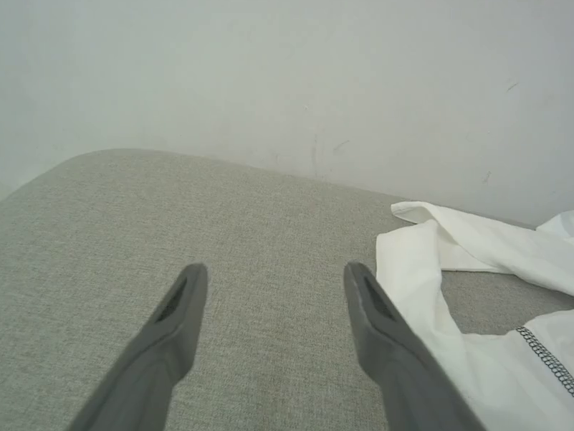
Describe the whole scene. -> A grey, fabric-like surface with a rounded far left corner fills the lower part of the view, with a plain pale wall behind it that has a few faint marks. White cloth lies loosely on the right side, with a dark patterned strip along one part of it. Two dark gripper fingers reach in from the bottom edge, with nothing between them but the grey surface.
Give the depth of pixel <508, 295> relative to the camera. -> 27 centimetres
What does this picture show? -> It shows two dark gripper fingers over a grey, fabric-like surface, with crumpled white cloth on the right and a pale wall behind.
